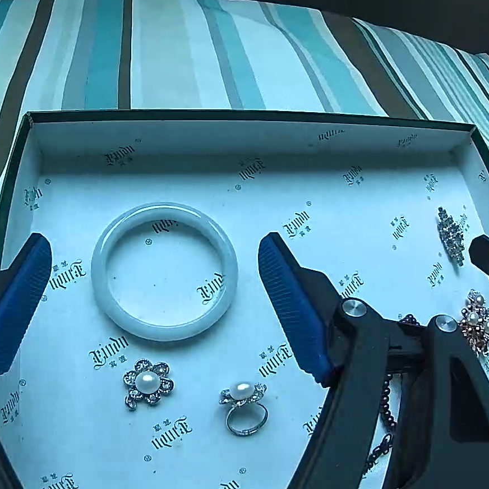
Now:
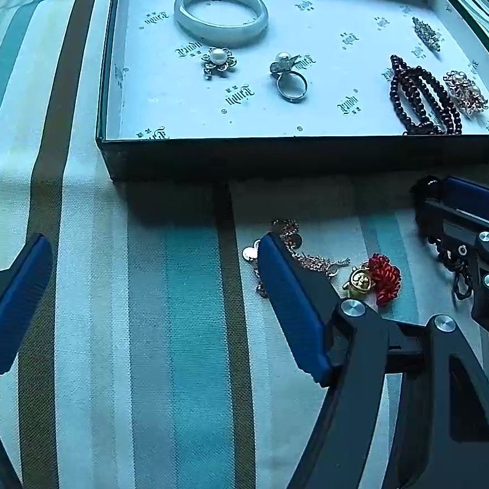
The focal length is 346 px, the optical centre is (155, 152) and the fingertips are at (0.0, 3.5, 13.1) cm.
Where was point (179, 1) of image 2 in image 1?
[102, 250]
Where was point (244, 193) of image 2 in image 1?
out of view
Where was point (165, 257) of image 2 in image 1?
out of view
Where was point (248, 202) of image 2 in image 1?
out of view
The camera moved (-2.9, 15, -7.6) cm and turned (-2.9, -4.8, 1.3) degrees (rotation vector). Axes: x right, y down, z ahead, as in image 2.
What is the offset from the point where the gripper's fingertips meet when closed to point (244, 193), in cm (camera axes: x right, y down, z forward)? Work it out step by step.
Same point in image 1: out of view, so can't triangulate
Depth by eye ~ 16.2 cm
Right of the camera ~ 4.3 cm
Down from the camera ~ 2.0 cm
From the fingertips = (right, down, depth) - fingertips = (4.3, 2.0, 16.2) - (0.0, 3.5, 13.1) = (4.3, -1.5, 3.1) cm
Between the fingers? no
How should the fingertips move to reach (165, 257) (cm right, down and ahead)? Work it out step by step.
Same point in image 1: out of view, so can't triangulate
Depth by eye ~ 14.7 cm
Right of the camera = (x - centre x) * depth / focal length = (165 - 155) * 14.7 / 346 = 0.4 cm
Down from the camera = (y - centre y) * depth / focal length = (257 - 152) * 14.7 / 346 = 4.5 cm
From the fingertips = (right, down, depth) - fingertips = (0.4, 4.5, 14.7) - (0.0, 3.5, 13.1) = (0.4, 1.0, 1.6) cm
Between the fingers? maybe
